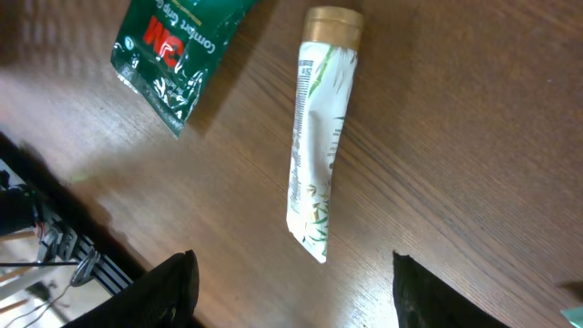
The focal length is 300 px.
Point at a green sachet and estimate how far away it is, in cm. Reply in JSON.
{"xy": [177, 32], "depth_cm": 29.6}
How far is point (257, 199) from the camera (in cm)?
33.3
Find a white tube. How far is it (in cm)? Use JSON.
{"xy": [326, 65], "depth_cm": 23.0}
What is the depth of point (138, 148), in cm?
38.0
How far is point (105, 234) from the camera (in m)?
0.442
